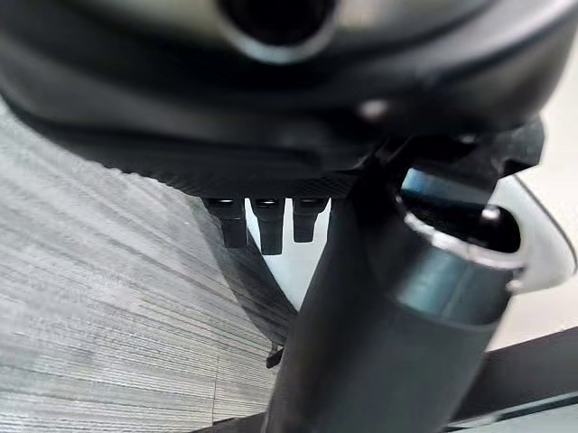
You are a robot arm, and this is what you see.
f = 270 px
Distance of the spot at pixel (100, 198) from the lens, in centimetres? roughly 48.7 cm
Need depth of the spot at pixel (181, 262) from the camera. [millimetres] roughly 570 mm
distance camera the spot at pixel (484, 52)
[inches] roughly 1.7 in
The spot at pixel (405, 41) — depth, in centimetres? roughly 4.1 cm
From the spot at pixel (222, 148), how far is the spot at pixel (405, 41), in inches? roughly 1.5 in
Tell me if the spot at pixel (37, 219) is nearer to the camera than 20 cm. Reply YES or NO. NO
